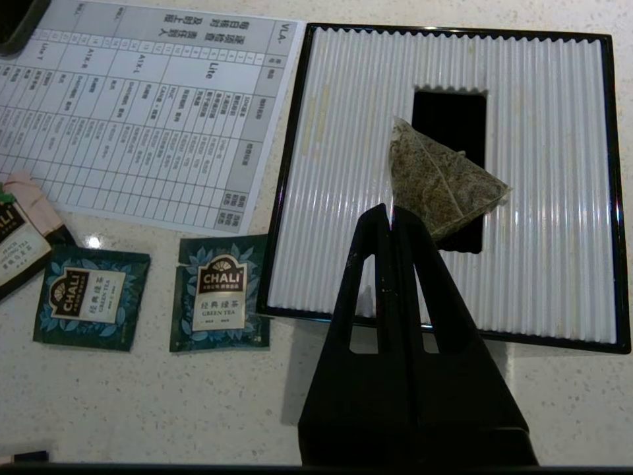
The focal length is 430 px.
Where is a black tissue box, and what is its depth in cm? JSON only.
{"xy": [542, 197], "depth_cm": 16.9}
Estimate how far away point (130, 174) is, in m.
0.36
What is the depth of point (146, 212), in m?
0.35
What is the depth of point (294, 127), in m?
0.19
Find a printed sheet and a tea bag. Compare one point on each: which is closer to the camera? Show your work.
Printed sheet: pixel (122, 113), depth ≈ 37.9 cm
Tea bag: pixel (440, 180), depth ≈ 16.6 cm
Depths: 16.6 < 37.9
Closer: tea bag
